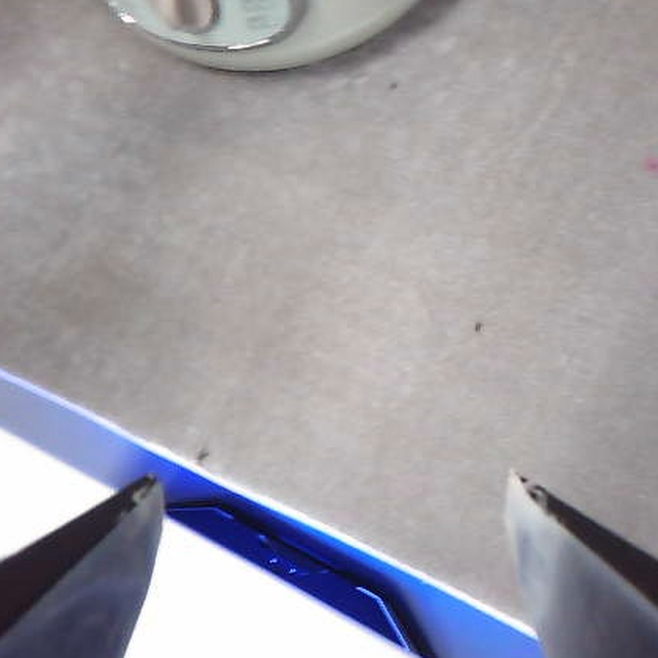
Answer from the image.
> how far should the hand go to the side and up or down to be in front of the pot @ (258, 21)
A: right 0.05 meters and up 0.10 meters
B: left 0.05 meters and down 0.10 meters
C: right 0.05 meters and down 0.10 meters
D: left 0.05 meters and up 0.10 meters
D: left 0.05 meters and up 0.10 meters
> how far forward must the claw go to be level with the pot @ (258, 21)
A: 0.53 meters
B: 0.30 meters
B: 0.30 meters
